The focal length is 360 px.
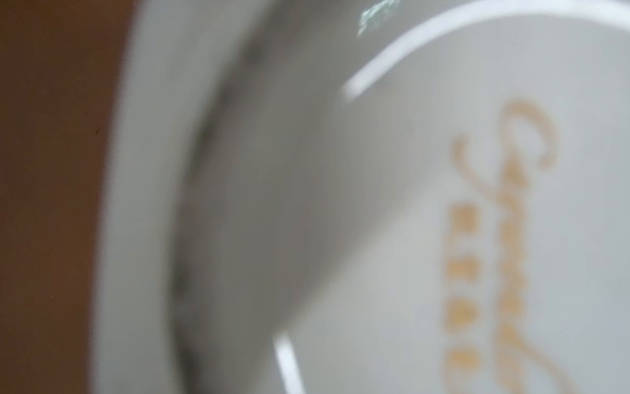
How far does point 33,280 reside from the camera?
0.440 ft

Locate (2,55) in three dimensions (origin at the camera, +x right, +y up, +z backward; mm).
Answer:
(-105, 44, -137)

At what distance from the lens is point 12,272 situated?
0.13 metres

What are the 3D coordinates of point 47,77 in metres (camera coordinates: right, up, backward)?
(-0.091, 0.037, -0.136)

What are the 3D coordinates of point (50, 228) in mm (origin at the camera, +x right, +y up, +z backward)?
(-92, -11, -135)

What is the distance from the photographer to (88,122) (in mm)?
136

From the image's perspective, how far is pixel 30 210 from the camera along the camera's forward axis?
5.31 inches

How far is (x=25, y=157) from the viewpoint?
0.14 metres

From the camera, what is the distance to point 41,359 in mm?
133

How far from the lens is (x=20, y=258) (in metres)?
0.13

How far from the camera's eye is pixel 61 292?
13.4 centimetres

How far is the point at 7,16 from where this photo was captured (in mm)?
137
